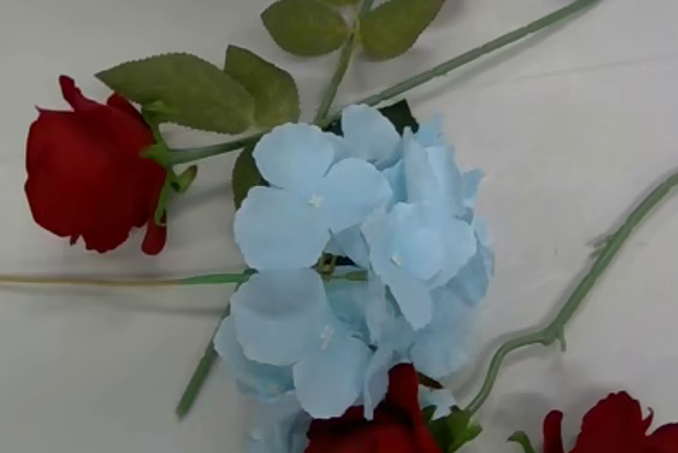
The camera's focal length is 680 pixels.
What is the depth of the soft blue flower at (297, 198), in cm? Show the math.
True size ≈ 4.5 cm
Endpoints: (256, 148), (329, 236)
Apparent size = √((329 - 256)² + (236 - 148)²) = 114 px
Distance = focal length × true size / apparent size = 680 × 4.5 / 114 = 26.8 cm
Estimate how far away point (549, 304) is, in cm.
34.0
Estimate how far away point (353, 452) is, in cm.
25.8
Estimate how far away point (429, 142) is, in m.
0.311
